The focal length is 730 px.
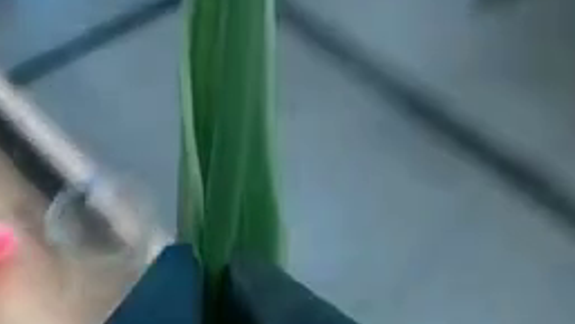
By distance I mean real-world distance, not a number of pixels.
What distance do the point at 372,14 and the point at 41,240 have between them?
1673 millimetres

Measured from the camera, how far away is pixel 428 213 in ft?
5.276

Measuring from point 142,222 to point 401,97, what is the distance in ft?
4.669

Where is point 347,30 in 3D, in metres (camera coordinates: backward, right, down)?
(-1.966, 0.149, -0.347)

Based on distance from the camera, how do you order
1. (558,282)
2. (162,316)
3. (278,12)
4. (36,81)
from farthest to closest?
(278,12)
(36,81)
(558,282)
(162,316)

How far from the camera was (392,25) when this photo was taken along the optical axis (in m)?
2.002

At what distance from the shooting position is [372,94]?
182.0 centimetres

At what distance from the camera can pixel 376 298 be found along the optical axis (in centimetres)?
145.5

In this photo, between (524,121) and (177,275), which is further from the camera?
(524,121)

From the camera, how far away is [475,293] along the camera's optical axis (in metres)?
1.498

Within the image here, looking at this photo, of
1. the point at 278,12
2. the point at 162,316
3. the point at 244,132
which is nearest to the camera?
the point at 162,316

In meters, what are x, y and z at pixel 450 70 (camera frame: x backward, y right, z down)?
(-1.909, 0.393, -0.229)

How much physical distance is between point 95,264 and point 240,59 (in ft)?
1.202

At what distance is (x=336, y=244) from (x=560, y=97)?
740 millimetres

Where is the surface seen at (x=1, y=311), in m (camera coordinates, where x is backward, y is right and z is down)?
(-0.416, -0.172, 0.090)

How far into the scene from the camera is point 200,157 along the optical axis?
112 mm

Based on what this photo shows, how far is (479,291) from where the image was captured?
150.3 centimetres

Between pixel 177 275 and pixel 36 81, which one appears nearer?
pixel 177 275

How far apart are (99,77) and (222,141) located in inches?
67.06

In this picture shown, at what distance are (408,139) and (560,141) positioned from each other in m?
0.349

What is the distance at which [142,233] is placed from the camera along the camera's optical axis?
0.453 m

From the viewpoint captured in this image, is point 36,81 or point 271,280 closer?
point 271,280

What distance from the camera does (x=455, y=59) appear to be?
6.375 feet
